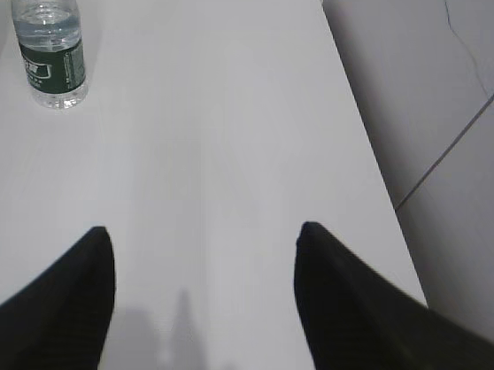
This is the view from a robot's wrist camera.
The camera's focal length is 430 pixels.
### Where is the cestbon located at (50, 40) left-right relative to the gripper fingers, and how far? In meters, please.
left: 0.130

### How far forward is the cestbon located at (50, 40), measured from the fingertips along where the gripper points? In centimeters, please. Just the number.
29.0

